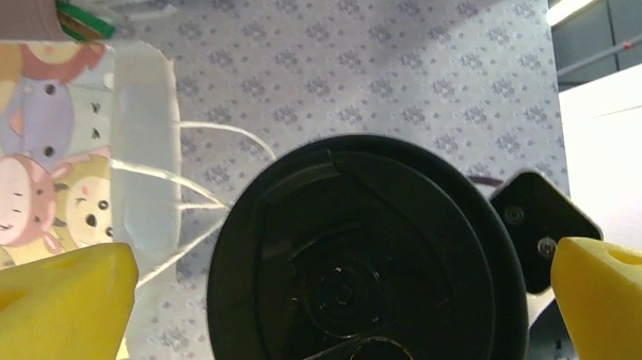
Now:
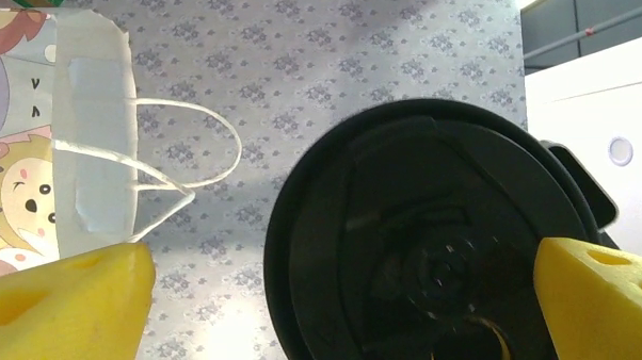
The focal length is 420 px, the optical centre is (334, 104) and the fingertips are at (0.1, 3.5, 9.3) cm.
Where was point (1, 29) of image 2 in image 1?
[67, 60]
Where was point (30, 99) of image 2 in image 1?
[91, 122]
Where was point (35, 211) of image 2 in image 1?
[95, 225]
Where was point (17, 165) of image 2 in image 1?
[80, 183]
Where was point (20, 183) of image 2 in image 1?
[82, 199]
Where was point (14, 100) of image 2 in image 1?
[77, 123]
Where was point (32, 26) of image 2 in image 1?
[93, 57]
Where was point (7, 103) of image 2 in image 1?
[72, 126]
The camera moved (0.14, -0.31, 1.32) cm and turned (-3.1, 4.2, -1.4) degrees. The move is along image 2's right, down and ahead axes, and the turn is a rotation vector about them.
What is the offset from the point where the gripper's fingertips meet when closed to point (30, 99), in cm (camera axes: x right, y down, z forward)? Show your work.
Match in image 1: (91, 122)
Lens distortion: small, but the point shifts too little to triangulate reliably
Estimated depth ~ 22.3 cm
Right of the camera ~ -16.4 cm
Down from the camera ~ -0.3 cm
Offset = (right, down, depth) - fingertips = (-16.4, -0.3, 22.3) - (0.1, 3.5, 9.3) = (-16.5, -3.8, 13.0) cm
Between the fingers? no
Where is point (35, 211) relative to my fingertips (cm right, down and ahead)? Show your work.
Match in image 1: (95, 225)
Lens distortion: small, but the point shifts too little to triangulate reliably
Estimated depth ~ 22.6 cm
Right of the camera ~ -16.3 cm
Down from the camera ~ 5.8 cm
Offset = (right, down, depth) - fingertips = (-16.3, 5.8, 22.6) - (0.1, 3.5, 9.3) = (-16.4, 2.3, 13.3) cm
Between the fingers? no
